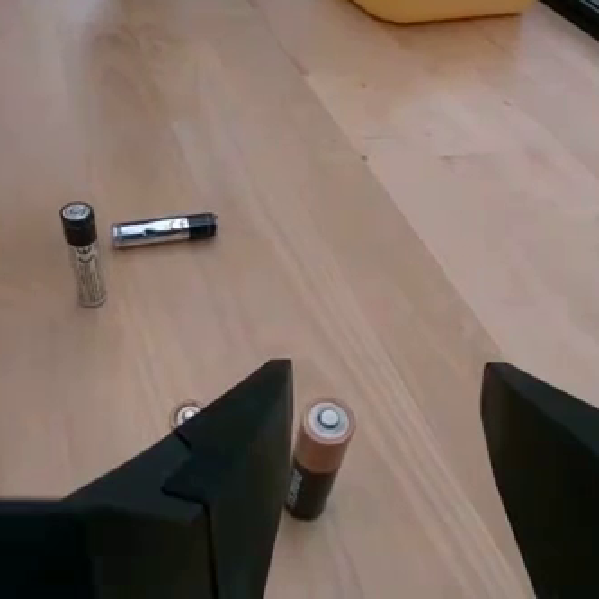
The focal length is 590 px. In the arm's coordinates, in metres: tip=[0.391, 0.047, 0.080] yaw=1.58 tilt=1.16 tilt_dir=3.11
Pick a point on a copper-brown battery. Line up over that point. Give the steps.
Copper-brown battery: pixel (319, 455)
Going straight down, the gripper lands at: (340, 560)
Gap right in the image: about -0.010 m
Gap up in the image: about 0.010 m
Image right, in the arm's axes = (cos(yaw), sin(yaw)) = (cos(1.58), sin(1.58)) = (-0.009, 1.000)
Image up, in the arm's axes = (-sin(yaw), cos(yaw)) = (-1.000, -0.009)
Move = gap right * image right + gap up * image up = -0.010 * (-0.009, 1.000) + 0.010 * (-1.000, -0.009) = (-0.010, -0.010) m
Target = tip + move = (0.391, 0.047) + (-0.010, -0.010) = (0.381, 0.037) m
Distance to move = sqrt((-0.010)^2 + (-0.010)^2) = 0.014 m
Lined up before the move (within 0.02 m)? 0.014 < 0.02, so yes
